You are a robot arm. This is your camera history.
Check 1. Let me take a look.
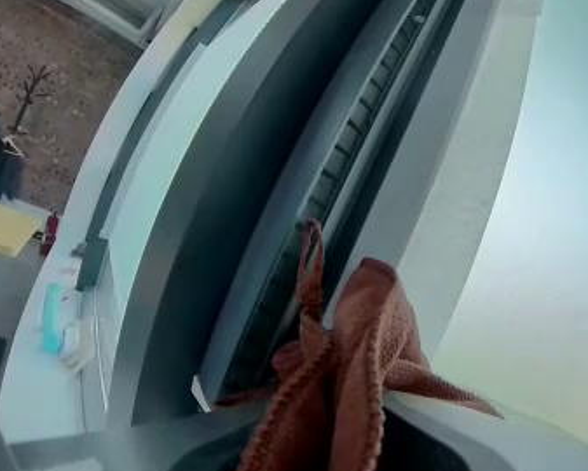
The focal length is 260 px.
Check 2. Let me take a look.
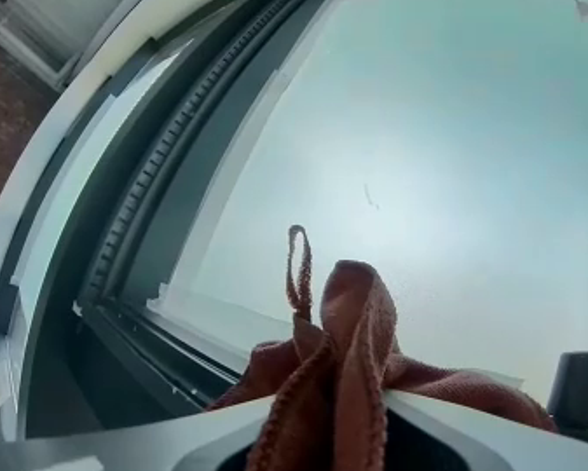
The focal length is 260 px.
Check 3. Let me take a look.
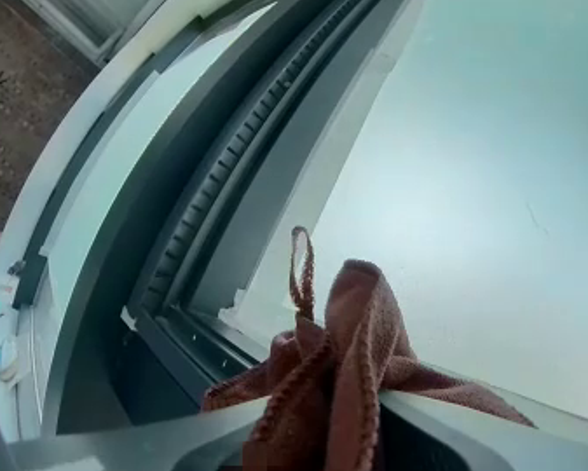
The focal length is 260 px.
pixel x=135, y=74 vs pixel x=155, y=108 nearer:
pixel x=155, y=108
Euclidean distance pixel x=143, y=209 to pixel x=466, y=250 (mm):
262
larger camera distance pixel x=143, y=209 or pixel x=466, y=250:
pixel x=143, y=209
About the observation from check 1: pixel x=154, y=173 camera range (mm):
1042
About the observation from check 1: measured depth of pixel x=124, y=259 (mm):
1037
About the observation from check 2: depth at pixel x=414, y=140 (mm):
224
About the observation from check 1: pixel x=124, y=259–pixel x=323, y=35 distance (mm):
1166
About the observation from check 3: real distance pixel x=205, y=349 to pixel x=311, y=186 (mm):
183
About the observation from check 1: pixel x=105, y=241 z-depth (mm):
1581
